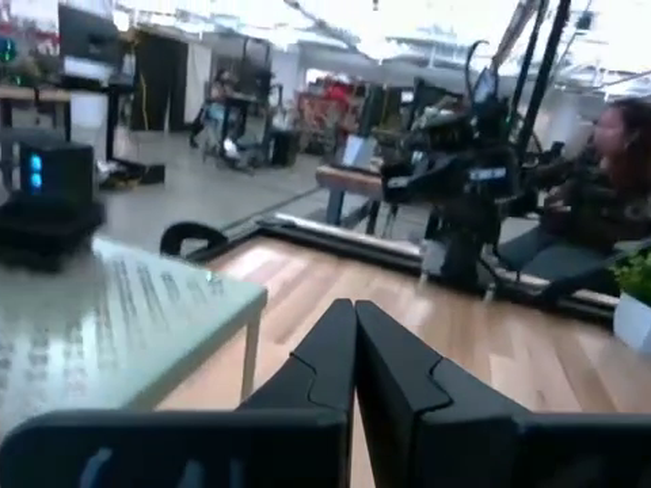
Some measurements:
estimated depth of the point at (179, 31)	16 ft
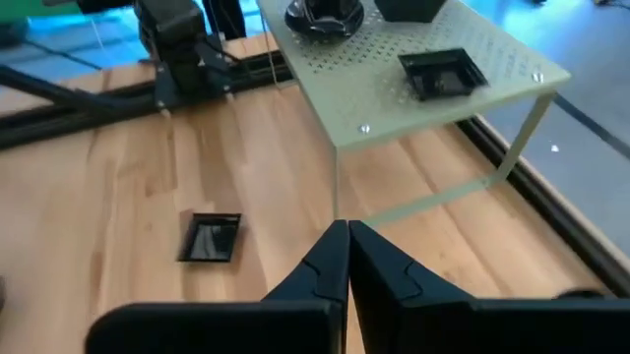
estimated depth of the point at (418, 112)	1 ft
